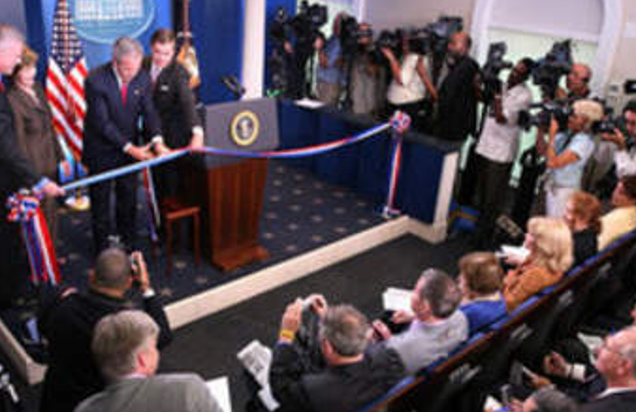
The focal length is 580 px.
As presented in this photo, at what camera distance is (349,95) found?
784cm

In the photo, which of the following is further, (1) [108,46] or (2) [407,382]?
(1) [108,46]

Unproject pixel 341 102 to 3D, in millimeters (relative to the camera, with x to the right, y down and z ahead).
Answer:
(288, -1386, 7988)

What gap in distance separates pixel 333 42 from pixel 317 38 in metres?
0.26

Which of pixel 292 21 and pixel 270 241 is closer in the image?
pixel 270 241

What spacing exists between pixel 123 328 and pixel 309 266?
3.19 metres

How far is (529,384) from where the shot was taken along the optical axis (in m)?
3.19

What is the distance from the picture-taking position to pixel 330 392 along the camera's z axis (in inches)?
89.1

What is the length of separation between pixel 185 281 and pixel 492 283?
2.43 meters

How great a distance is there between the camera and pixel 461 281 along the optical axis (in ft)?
10.3

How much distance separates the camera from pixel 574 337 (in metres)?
3.75

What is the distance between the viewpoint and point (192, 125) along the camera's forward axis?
454 cm

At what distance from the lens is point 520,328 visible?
3.12 metres

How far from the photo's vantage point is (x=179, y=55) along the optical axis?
6220mm

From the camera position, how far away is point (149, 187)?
16.1ft

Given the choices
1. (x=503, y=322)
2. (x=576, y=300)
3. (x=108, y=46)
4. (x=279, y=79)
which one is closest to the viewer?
(x=503, y=322)

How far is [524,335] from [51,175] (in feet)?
10.7

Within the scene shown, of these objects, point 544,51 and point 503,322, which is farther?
point 544,51

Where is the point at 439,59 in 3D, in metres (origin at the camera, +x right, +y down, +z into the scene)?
(1.49, -1.82, 7.52)

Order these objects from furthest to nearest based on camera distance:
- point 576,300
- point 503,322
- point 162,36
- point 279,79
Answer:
point 279,79 → point 162,36 → point 576,300 → point 503,322

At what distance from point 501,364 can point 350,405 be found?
1.15 m

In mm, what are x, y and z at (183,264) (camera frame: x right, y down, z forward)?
(-1133, 493, 4719)

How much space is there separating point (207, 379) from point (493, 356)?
1827 millimetres
